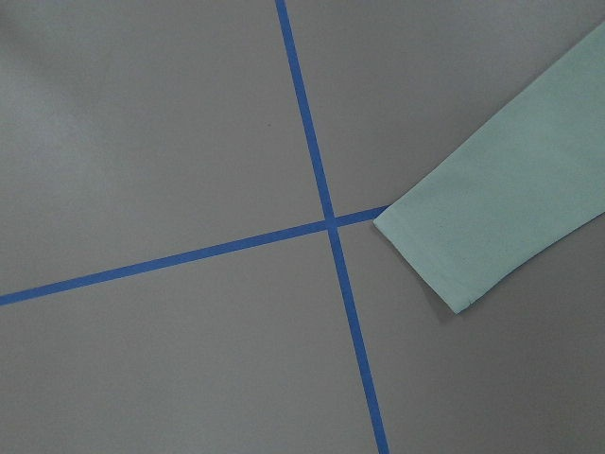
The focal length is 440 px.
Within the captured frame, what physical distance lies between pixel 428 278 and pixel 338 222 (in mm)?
102

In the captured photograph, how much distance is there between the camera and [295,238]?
440mm

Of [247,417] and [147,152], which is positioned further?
[147,152]

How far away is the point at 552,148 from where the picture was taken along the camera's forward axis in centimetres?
43.1

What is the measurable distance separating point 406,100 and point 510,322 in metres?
0.239

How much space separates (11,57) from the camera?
1.575 ft

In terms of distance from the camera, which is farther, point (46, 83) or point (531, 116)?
point (46, 83)

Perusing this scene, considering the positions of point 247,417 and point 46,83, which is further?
point 46,83

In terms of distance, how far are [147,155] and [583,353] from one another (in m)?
0.470

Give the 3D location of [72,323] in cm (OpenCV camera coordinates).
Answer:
(-23.5, 9.6, 44.8)

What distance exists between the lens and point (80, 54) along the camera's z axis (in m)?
0.474

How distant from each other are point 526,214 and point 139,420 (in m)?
0.430

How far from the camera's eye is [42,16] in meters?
0.482

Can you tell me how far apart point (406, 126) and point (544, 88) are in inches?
5.58

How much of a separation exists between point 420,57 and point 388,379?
1.060ft

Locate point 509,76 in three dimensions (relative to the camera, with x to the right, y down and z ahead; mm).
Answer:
(208, -154, 440)

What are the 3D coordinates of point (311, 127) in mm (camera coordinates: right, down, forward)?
(9, -105, 450)

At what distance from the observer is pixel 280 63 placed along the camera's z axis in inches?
18.02

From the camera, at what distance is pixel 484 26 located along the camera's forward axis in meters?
0.446

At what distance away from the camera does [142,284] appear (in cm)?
44.7

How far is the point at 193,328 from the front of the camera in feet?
1.441
